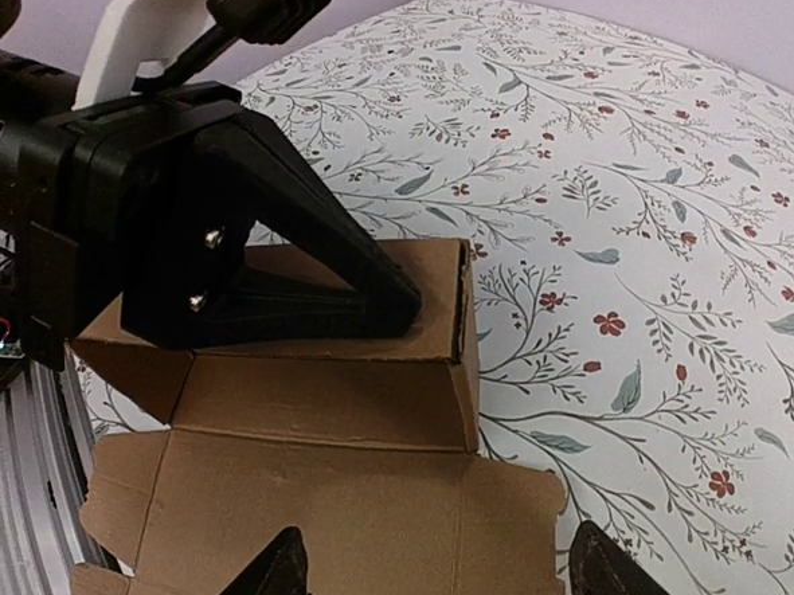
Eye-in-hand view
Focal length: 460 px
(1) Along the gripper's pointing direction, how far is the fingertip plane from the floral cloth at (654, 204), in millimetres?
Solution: Around 229 mm forward.
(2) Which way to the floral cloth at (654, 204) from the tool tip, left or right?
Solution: Should be right.
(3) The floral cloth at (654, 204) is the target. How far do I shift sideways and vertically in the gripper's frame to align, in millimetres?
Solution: The gripper should go 155 mm right and 35 mm up.
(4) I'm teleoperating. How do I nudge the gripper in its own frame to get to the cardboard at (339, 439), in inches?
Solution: The hand-frame displacement from the fingertips to the cardboard at (339, 439) is 1.8 in left, 2.3 in down and 4.2 in forward.
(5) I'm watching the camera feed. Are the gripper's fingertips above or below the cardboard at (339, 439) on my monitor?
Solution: The gripper's fingertips appear below the cardboard at (339, 439) in the picture.
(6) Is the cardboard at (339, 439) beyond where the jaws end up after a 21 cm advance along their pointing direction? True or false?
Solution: false
